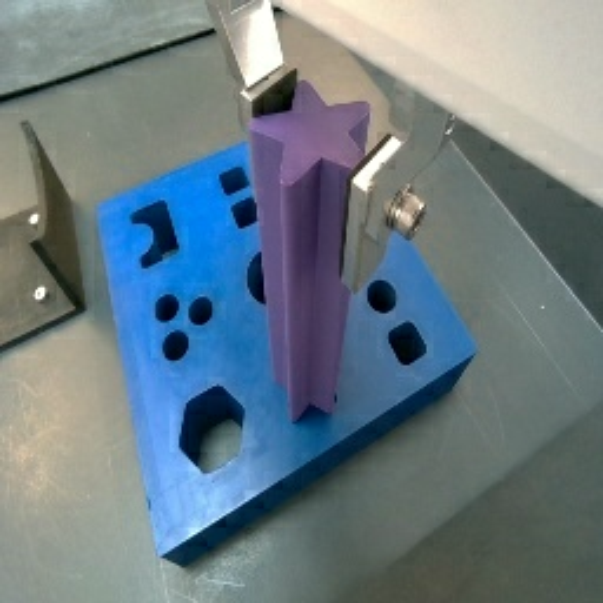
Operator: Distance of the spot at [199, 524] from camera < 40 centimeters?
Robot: Yes
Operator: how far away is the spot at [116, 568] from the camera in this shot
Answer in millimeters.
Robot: It's about 246 millimeters away.
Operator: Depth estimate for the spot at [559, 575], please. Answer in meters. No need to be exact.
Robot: Approximately 0.20 meters.
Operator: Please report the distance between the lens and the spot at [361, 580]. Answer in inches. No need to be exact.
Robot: The spot at [361, 580] sits about 10 inches away.
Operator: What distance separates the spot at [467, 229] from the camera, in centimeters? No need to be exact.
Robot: It's roughly 37 centimeters from the lens.
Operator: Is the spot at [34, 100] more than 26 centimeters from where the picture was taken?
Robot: Yes
